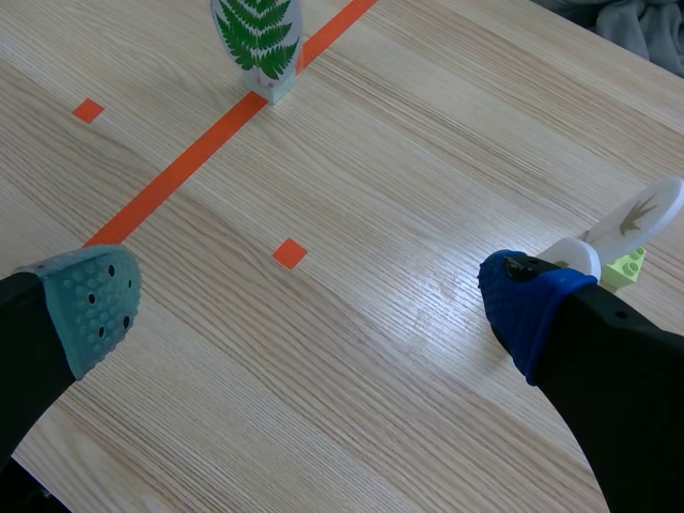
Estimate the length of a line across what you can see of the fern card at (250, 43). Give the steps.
True span ≈ 6.5 cm
Opposite edges: (223, 43), (301, 43)
Span in the image = 301 - 223 = 78 px
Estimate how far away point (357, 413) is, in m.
0.284
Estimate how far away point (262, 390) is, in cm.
28.4
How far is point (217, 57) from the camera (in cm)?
38.9
